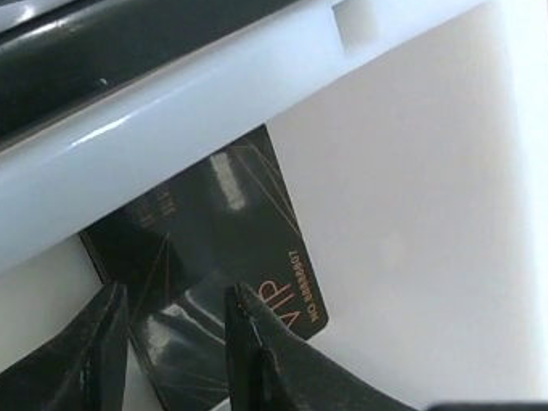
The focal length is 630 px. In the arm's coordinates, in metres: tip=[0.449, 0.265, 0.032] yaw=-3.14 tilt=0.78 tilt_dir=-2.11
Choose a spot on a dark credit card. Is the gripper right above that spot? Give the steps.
Dark credit card: at (214, 228)
Where the gripper would land: (156, 281)
Error right in the image ≈ 0.017 m
Error up in the image ≈ 0.012 m
Image right, in the arm's axes = (cos(yaw), sin(yaw)) = (cos(-3.14), sin(-3.14)) = (-1.000, -0.002)
Image up, in the arm's axes = (-sin(yaw), cos(yaw)) = (0.002, -1.000)
Move = error right × image right + error up × image up = 0.017 × (-1.000, -0.002) + 0.012 × (0.002, -1.000) = (-0.017, -0.012) m
Target = tip + move = (0.449, 0.265) + (-0.017, -0.012) = (0.432, 0.253) m
Distance to move = √((-0.017)² + (-0.012)²) = 0.021 m
Lined up (within 0.02 m)? 0.021 ≥ 0.02, so no
